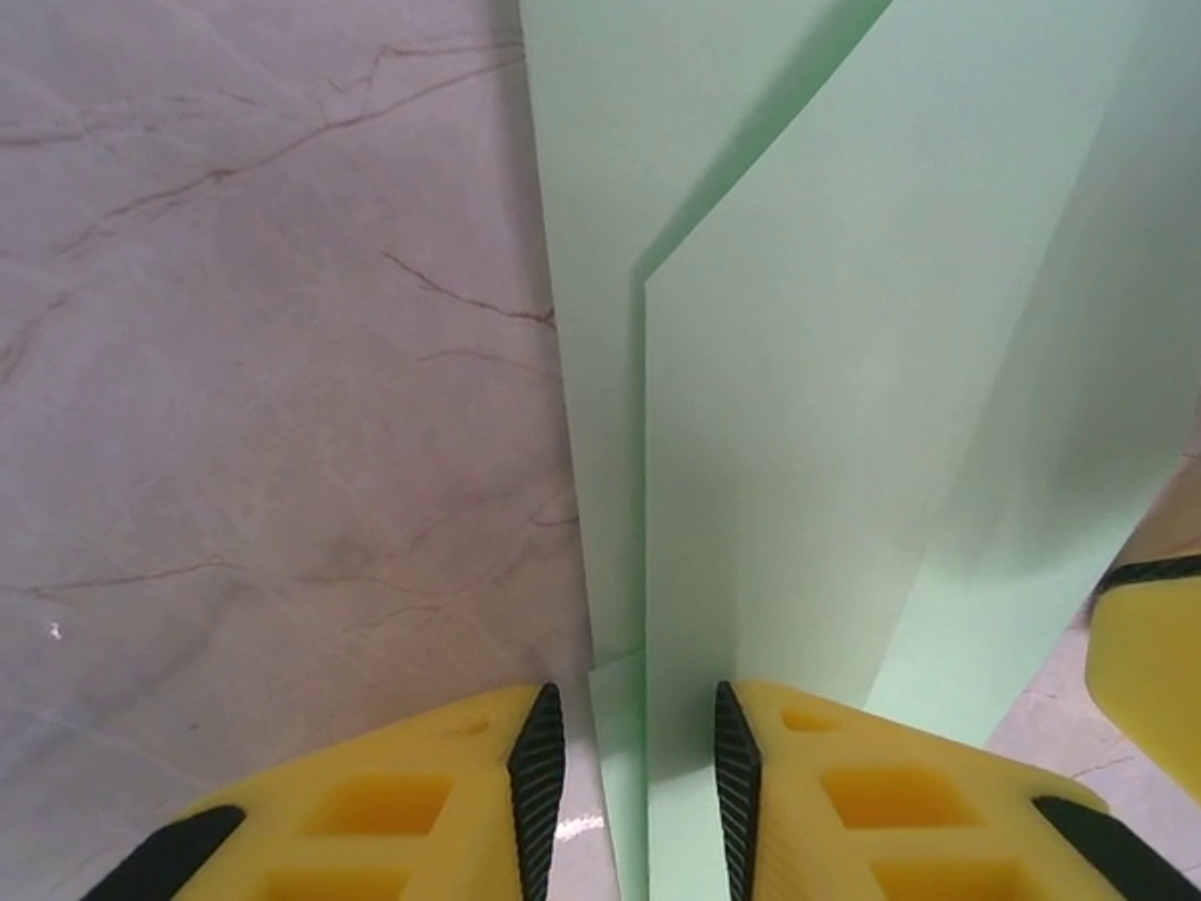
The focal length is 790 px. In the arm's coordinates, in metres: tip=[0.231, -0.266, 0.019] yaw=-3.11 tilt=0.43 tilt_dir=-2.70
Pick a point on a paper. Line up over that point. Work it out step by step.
Paper: at (926, 336)
Where the gripper would land: (623, 704)
Gap right in the image ≈ 0.041 m
Gap up in the image ≈ 0.043 m
Image right, in the arm's axes = (cos(yaw), sin(yaw)) = (cos(-3.11), sin(-3.11)) = (-1.000, -0.032)
Image up, in the arm's axes = (-sin(yaw), cos(yaw)) = (0.032, -1.000)
Move = gap right × image right + gap up × image up = 0.041 × (-1.000, -0.032) + 0.043 × (0.032, -1.000) = (-0.040, -0.044) m
New position = tip + move = (0.231, -0.266) + (-0.040, -0.044) = (0.191, -0.310) m
Length of the move = √((-0.040)² + (-0.044)²) = 0.059 m
Lined up to begin with (within 0.02 m)? 0.059 ≥ 0.02, so no
